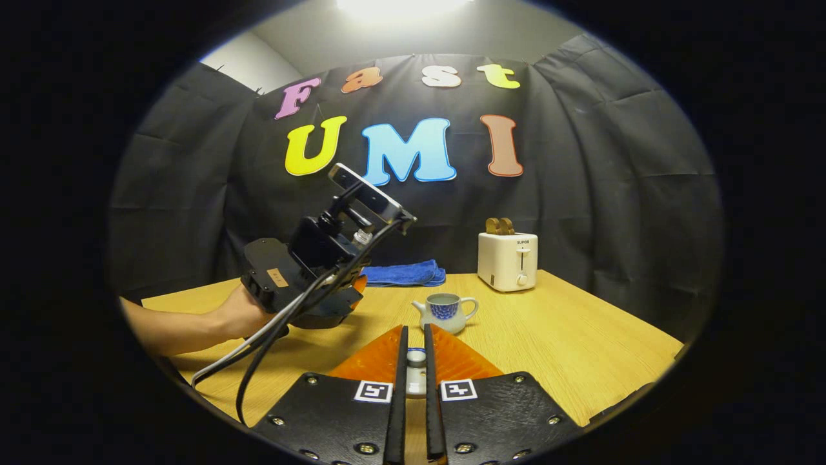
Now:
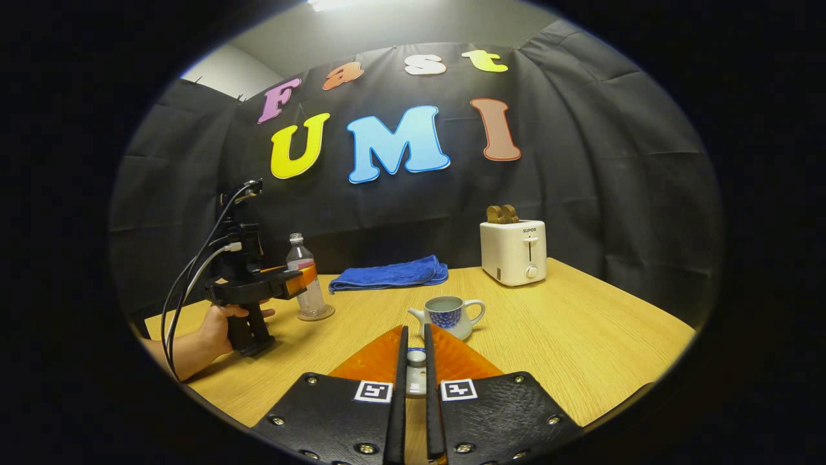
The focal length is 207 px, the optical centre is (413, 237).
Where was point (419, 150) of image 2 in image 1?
[428, 161]
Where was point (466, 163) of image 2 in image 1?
[470, 176]
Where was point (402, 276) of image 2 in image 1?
[403, 277]
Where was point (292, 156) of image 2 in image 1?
[307, 155]
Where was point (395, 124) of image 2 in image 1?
[408, 134]
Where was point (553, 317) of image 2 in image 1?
[538, 319]
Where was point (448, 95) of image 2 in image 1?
[460, 109]
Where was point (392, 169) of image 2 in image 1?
[402, 177]
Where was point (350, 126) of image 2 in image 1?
[365, 132]
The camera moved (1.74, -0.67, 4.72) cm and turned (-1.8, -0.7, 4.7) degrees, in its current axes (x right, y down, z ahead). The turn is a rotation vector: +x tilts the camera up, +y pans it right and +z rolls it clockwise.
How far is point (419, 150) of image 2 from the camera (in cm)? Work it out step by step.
Match in image 1: (428, 161)
Lens distortion: too large to triangulate
Estimated depth ≈ 64.0 cm
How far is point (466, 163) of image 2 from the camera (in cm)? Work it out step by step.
Match in image 1: (470, 176)
Lens distortion: too large to triangulate
Estimated depth ≈ 62.9 cm
